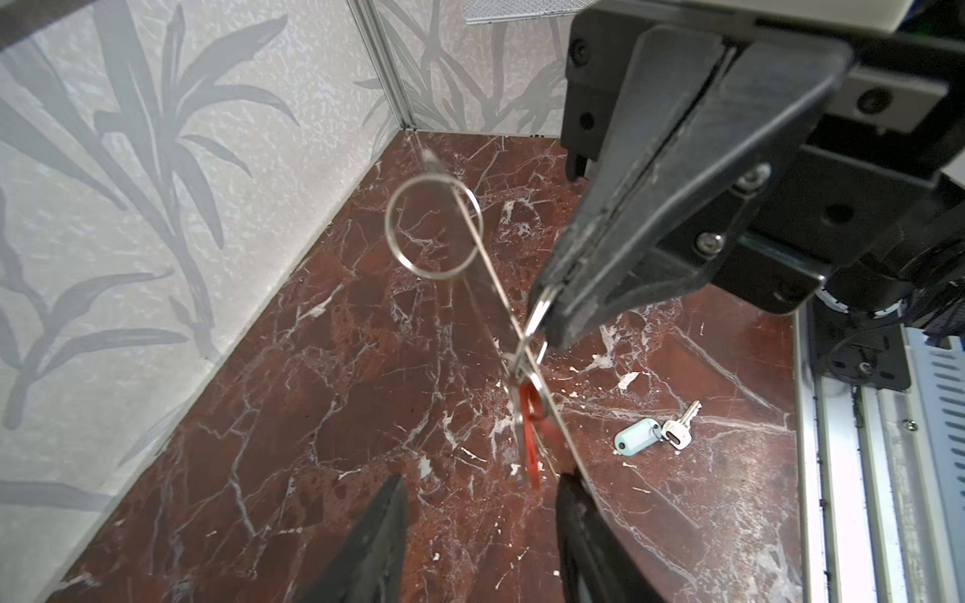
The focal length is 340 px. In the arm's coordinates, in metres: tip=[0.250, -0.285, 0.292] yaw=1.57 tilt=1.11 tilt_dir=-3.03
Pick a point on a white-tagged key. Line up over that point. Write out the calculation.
White-tagged key: pixel (675, 428)
Spot straight below the gripper: (541, 545)
Error right in the image ≈ 0.144 m
Error up in the image ≈ 0.090 m
Image right, in the arm's axes = (cos(yaw), sin(yaw)) = (cos(1.57), sin(1.57)) = (0.001, 1.000)
Image up, in the arm's axes = (-sin(yaw), cos(yaw)) = (-1.000, 0.001)
Move = error right × image right + error up × image up = 0.144 × (0.001, 1.000) + 0.090 × (-1.000, 0.001) = (-0.090, 0.144) m
New position = tip + move = (0.250, -0.285) + (-0.090, 0.144) = (0.160, -0.141) m
Distance to move = √((-0.090)² + 0.144²) = 0.170 m
Lined up to begin with (within 0.02 m)? 0.170 ≥ 0.02, so no
